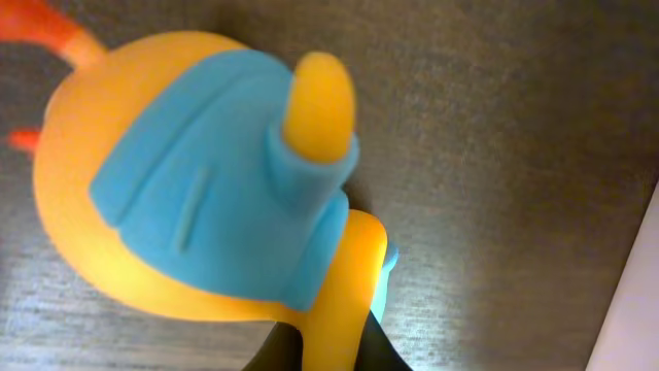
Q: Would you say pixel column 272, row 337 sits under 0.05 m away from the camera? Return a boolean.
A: false
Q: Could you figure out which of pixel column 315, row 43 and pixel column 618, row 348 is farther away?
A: pixel column 618, row 348
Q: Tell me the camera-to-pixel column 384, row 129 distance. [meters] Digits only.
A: 0.104
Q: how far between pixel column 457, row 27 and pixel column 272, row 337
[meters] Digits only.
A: 0.096
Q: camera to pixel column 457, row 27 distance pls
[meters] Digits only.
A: 0.098
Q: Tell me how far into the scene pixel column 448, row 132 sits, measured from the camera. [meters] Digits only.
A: 0.106
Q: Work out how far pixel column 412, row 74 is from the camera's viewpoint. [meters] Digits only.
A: 0.100
